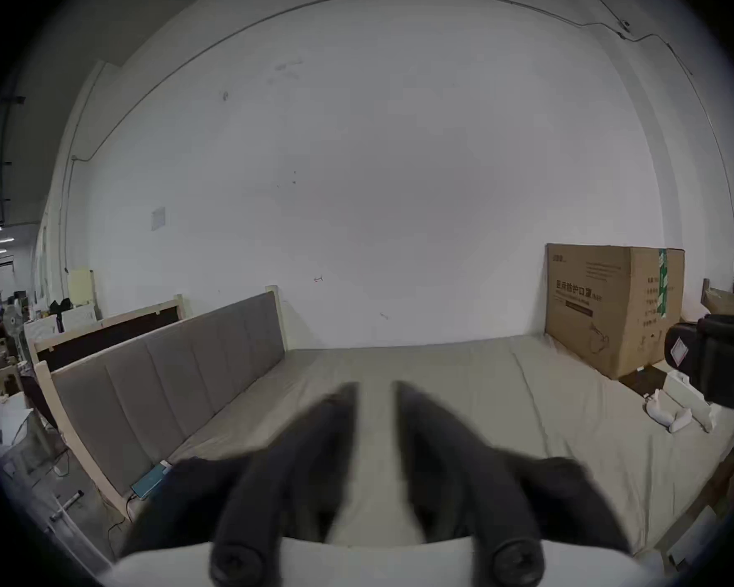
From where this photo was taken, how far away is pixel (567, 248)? 83.7 centimeters
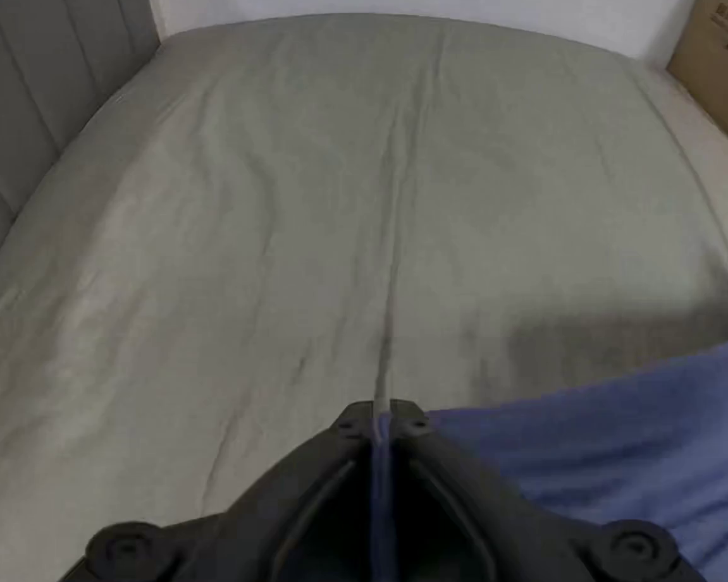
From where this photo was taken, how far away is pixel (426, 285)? 31.8 centimeters
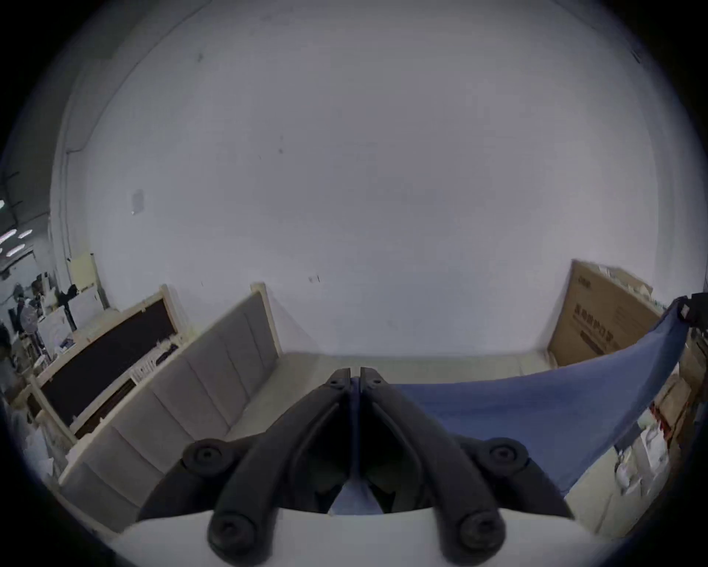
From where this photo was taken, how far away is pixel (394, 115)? 59.3 centimeters
